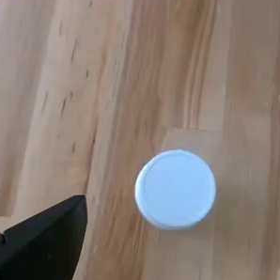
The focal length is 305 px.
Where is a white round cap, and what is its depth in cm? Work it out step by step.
Location: (176, 189)
Endpoints: (134, 189), (215, 189)
Span in pixels = 215 - 134 = 81 px
True span ≈ 3.7 cm
Distance = focal length · true span / span in pixels = 305 · 3.7 / 81 = 13.9 cm
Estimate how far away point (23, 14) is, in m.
0.227
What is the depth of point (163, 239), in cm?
20.1
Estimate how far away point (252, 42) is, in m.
0.228
